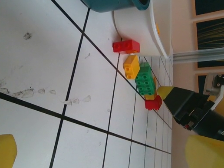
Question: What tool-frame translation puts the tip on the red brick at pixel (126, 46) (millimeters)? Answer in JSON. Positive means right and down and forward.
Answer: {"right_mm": 41, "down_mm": -4, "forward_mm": 188}

